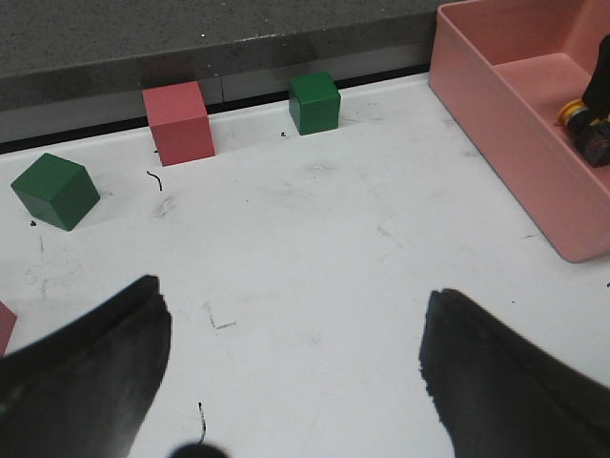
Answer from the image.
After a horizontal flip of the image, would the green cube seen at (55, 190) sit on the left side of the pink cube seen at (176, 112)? no
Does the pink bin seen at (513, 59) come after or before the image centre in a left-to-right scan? after
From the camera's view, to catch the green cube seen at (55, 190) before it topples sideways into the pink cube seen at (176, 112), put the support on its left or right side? right
